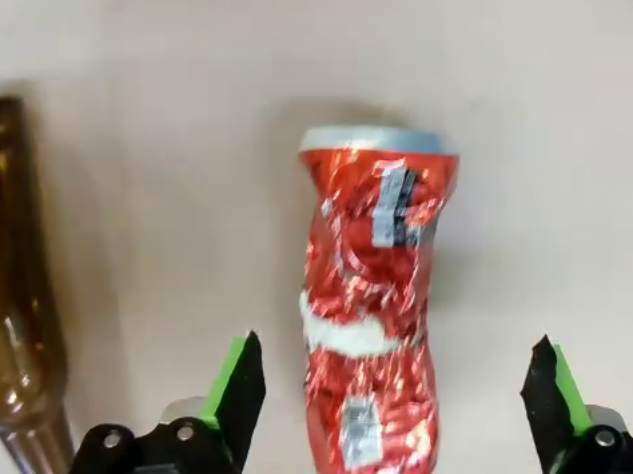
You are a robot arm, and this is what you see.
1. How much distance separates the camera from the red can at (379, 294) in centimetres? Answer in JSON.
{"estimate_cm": 13.8}
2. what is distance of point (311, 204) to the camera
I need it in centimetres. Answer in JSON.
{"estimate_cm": 17.8}
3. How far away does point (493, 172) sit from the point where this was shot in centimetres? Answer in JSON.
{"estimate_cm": 17.6}
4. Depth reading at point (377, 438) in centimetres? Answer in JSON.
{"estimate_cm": 15.4}
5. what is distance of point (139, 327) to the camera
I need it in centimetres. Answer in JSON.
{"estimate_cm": 19.3}
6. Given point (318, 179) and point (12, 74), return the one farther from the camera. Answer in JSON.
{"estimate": "point (12, 74)"}
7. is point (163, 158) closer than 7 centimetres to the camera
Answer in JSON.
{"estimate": false}
